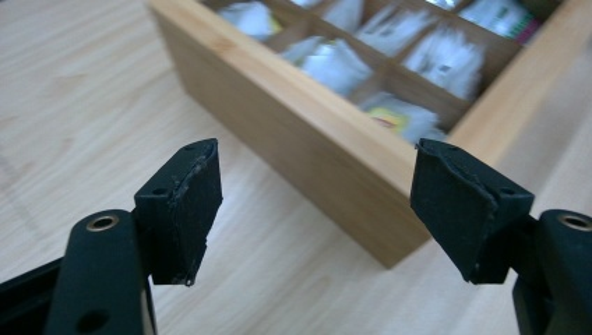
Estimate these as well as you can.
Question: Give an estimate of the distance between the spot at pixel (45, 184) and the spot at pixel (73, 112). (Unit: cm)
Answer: 7.2

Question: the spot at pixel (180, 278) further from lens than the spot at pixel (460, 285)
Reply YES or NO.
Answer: NO

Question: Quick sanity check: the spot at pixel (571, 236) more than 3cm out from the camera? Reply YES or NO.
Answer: YES

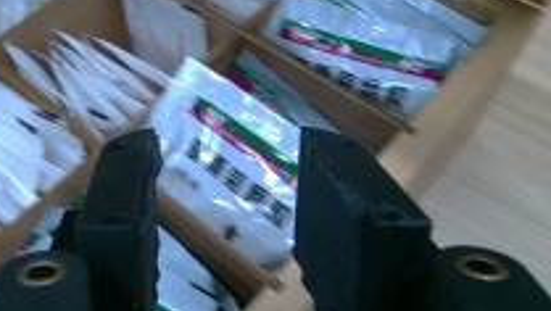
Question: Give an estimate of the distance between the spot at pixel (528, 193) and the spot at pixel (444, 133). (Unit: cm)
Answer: 9.9

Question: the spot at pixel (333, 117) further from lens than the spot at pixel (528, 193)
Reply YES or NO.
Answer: NO

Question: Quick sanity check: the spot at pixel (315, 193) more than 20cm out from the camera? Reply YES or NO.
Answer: NO

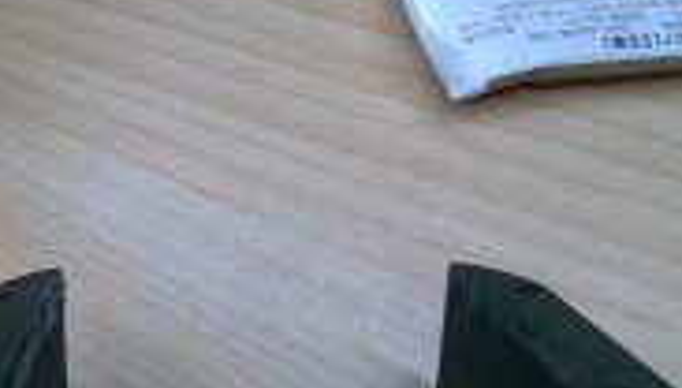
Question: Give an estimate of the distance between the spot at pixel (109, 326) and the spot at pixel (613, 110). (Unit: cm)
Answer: 9.0

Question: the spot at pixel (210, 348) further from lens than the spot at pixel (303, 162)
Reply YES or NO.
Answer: NO

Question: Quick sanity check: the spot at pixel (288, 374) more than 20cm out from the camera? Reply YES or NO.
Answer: NO

